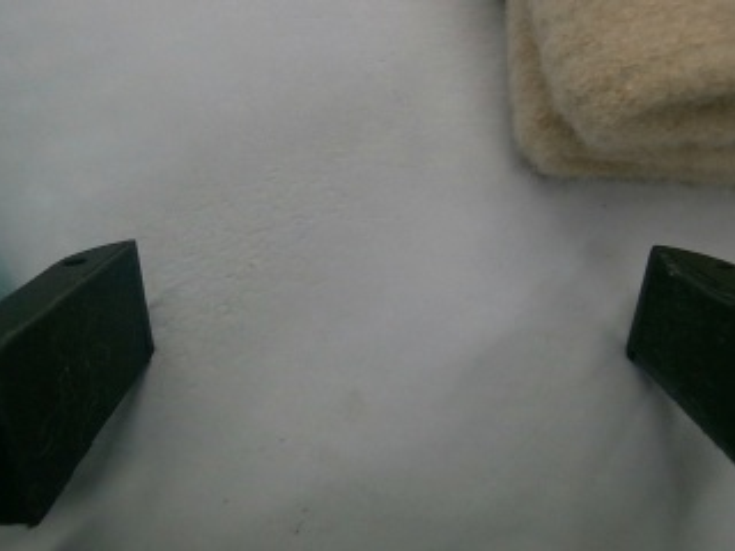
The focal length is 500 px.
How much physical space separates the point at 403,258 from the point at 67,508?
0.07 metres

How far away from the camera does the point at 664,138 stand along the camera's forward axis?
0.09 metres

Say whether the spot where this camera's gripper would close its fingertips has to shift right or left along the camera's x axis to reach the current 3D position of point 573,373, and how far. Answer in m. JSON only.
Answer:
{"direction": "right", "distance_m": 0.032}

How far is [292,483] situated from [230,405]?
18mm

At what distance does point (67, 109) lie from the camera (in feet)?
0.38

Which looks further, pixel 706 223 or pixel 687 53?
pixel 706 223

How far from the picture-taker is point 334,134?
0.12 m

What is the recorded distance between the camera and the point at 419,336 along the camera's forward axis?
0.10 meters

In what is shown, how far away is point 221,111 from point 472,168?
2.40 inches

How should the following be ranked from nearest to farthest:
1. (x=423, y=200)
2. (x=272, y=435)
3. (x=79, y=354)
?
(x=79, y=354) → (x=272, y=435) → (x=423, y=200)

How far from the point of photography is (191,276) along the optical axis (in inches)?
3.97

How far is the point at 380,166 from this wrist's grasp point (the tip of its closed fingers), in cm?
2.7

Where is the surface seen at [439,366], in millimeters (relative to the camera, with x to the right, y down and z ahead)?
(14, 17, 96)

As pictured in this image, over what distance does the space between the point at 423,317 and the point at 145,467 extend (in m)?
0.06

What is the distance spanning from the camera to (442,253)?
4.16 inches

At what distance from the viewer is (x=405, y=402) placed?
9.2 cm

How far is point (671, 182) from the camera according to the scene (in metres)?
0.12

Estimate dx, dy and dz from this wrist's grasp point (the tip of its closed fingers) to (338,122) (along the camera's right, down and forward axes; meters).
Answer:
(-0.015, -0.038, 0.007)

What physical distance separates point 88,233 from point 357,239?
0.06 m

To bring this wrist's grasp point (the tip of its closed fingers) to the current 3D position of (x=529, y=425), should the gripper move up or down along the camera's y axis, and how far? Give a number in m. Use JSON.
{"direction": "down", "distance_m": 0.026}

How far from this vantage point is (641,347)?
0.299 feet

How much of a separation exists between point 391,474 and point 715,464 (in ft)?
0.19

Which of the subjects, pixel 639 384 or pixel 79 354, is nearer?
pixel 79 354

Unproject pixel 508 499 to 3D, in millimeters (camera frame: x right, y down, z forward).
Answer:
(24, 39, 87)

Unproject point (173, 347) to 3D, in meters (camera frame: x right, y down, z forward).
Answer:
(-0.037, 0.014, 0.095)

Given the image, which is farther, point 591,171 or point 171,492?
point 591,171

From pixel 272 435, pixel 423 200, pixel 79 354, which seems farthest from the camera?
pixel 423 200
